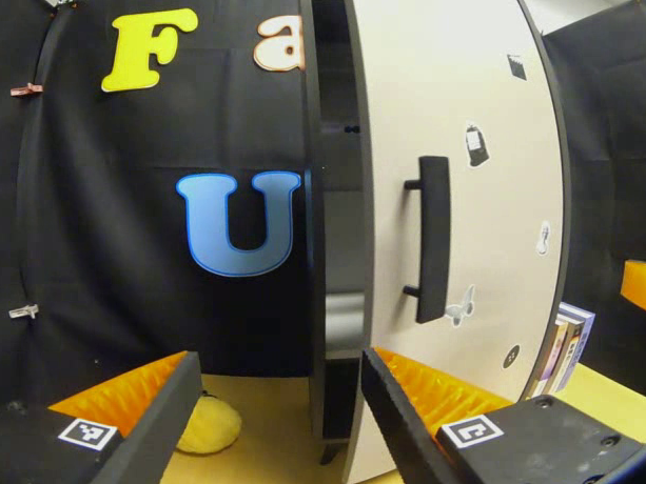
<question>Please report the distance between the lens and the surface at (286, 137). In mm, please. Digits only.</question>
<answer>863</answer>
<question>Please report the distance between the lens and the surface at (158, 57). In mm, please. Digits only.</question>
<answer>766</answer>
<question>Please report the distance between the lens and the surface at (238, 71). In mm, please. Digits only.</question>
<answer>819</answer>
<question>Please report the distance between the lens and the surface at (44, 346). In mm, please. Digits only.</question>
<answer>730</answer>
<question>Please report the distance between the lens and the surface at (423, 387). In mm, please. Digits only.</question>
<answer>117</answer>
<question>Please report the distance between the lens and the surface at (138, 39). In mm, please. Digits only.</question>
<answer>738</answer>
